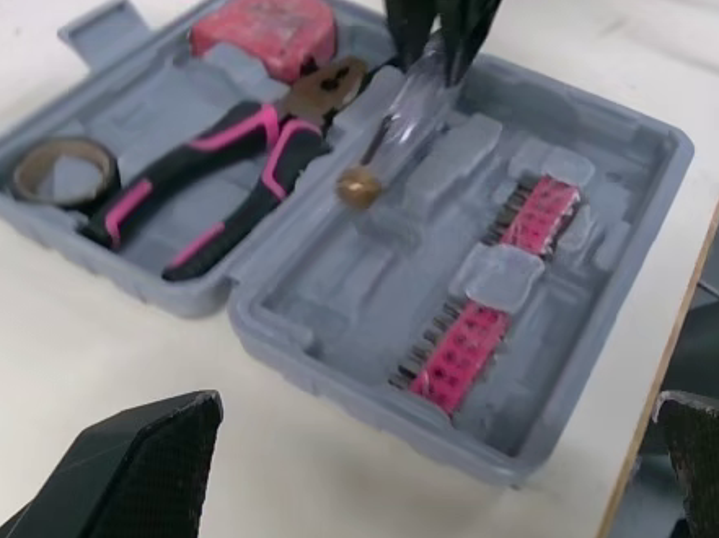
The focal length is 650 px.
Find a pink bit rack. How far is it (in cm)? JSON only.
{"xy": [460, 357], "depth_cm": 21.8}
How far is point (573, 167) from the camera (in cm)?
27.5
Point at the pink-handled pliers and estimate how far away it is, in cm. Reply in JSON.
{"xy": [211, 162], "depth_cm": 26.8}
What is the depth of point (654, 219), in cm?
26.5
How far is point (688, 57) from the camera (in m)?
0.361
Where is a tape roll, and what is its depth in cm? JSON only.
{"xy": [51, 168], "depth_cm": 26.5}
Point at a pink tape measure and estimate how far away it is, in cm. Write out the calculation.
Location: (268, 12)
Opposite edges: (210, 11), (335, 49)
Span in the image = sqrt((335 - 210)**2 + (49 - 11)**2) = 131 px
Actual span ~ 6.5 cm
Depth = focal length * actual span / span in the image = 650 * 6.5 / 131 = 32.3 cm
